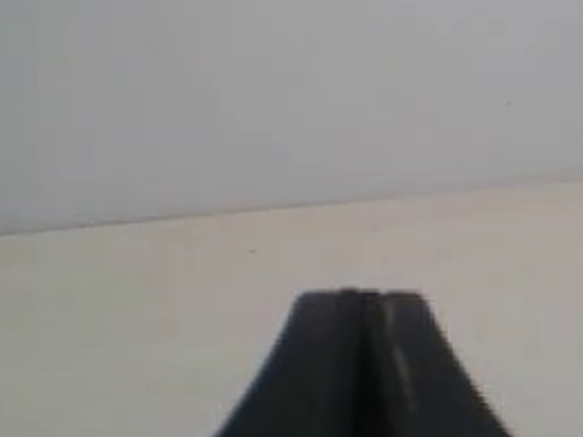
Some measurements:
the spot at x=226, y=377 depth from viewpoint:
62cm
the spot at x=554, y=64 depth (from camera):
89cm
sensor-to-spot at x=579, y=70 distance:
91cm
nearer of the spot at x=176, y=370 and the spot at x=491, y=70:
The spot at x=176, y=370
